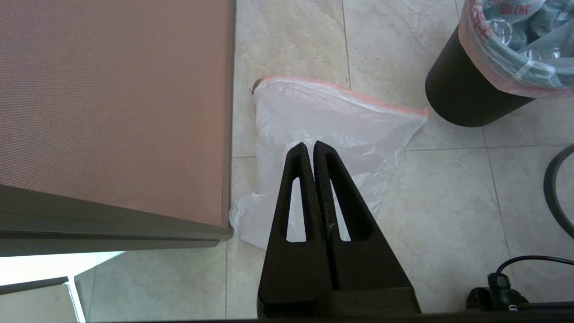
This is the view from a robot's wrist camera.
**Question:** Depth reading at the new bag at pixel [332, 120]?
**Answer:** 60.7 centimetres

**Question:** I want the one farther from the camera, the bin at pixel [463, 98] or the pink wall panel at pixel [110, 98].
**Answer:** the bin

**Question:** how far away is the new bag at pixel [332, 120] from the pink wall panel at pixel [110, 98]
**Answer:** 42.4 centimetres

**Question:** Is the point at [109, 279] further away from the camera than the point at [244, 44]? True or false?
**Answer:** false

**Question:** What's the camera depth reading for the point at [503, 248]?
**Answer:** 63.2 centimetres

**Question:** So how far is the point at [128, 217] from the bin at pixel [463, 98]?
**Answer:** 66.8 centimetres

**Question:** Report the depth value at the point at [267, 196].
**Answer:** 58.5 centimetres

